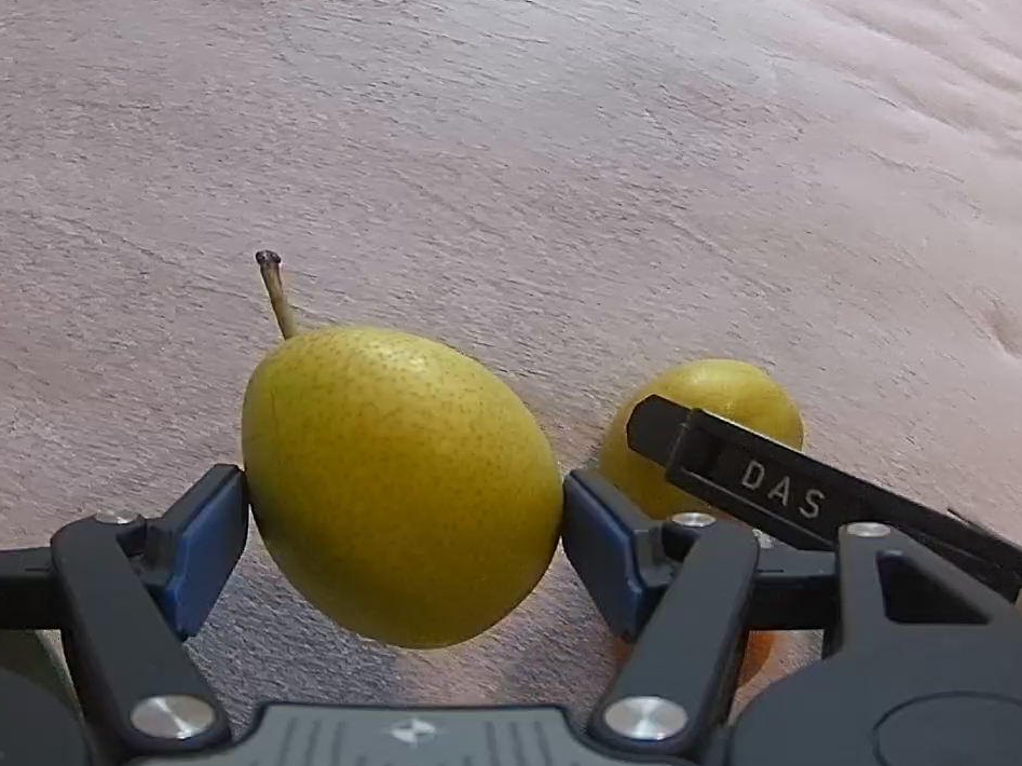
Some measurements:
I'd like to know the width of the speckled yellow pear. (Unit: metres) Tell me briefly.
The speckled yellow pear has a width of 0.06 meters.

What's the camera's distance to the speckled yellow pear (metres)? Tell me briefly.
Looking through the camera, the speckled yellow pear is about 0.13 meters away.

